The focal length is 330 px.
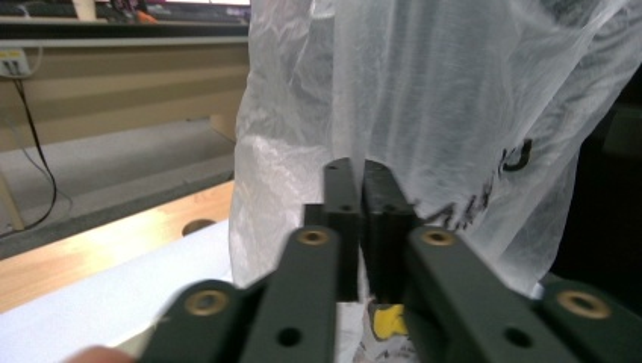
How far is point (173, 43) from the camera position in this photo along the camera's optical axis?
132.3cm

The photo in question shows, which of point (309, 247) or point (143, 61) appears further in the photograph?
point (143, 61)

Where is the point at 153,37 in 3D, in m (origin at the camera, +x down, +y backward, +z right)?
(-0.561, -1.263, -0.648)

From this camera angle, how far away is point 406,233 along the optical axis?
0.083m

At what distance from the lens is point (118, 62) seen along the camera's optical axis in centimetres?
124.9

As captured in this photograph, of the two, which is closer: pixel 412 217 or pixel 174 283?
pixel 412 217

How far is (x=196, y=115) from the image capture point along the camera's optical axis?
5.220 feet

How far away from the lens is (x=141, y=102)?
54.21 inches

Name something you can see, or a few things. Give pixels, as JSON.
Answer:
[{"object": "bag", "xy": [424, 114]}]

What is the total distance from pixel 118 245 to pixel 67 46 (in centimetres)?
108.3

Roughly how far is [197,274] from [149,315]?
0.202 ft

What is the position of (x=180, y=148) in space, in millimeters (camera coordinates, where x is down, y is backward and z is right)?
(-200, -2004, -857)

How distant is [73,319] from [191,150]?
1.827 m

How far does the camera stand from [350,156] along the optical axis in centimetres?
13.1

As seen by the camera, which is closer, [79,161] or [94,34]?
[94,34]

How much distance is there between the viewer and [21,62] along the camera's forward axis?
1.049 metres

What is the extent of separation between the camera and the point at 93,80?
1.215 meters

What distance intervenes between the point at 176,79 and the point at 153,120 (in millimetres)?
207
